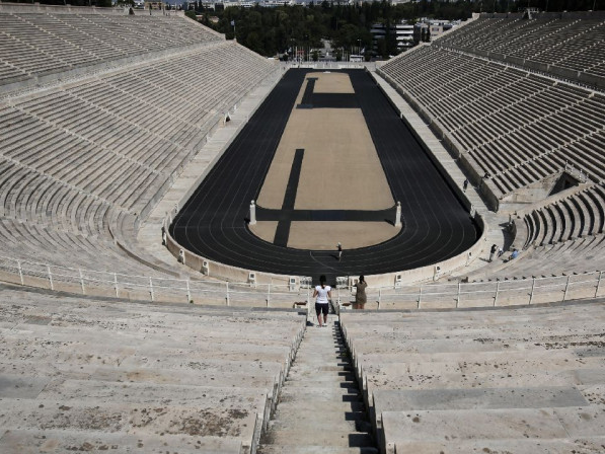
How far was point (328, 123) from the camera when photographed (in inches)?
1747

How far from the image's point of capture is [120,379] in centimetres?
638

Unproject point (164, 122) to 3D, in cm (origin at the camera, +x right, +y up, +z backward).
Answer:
(-920, 702, -3488)

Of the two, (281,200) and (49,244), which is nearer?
(49,244)

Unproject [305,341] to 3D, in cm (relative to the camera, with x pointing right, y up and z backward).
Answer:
(7, -226, -1024)

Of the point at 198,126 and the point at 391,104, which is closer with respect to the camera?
the point at 198,126

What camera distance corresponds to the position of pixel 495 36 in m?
61.1

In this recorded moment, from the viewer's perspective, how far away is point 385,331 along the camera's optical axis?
9199mm

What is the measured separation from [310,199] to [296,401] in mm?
19941

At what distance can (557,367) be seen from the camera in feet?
21.3

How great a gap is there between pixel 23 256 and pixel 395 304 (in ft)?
33.1

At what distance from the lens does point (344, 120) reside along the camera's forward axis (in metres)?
45.6

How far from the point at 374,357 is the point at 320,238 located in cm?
1412

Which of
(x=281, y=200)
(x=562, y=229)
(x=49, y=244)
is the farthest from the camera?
(x=281, y=200)

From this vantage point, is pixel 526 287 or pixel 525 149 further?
pixel 525 149

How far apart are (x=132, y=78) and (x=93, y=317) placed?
34.1 metres

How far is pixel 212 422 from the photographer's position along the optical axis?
5053 millimetres

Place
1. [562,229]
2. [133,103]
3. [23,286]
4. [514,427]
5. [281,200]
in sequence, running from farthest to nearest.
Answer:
[133,103] → [281,200] → [562,229] → [23,286] → [514,427]

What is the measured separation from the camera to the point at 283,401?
656 cm

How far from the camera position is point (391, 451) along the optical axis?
4562mm

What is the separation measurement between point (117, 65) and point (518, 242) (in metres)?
33.5

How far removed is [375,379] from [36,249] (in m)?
12.6

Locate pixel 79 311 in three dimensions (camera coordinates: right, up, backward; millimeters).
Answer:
(-4076, -1550, -9603)
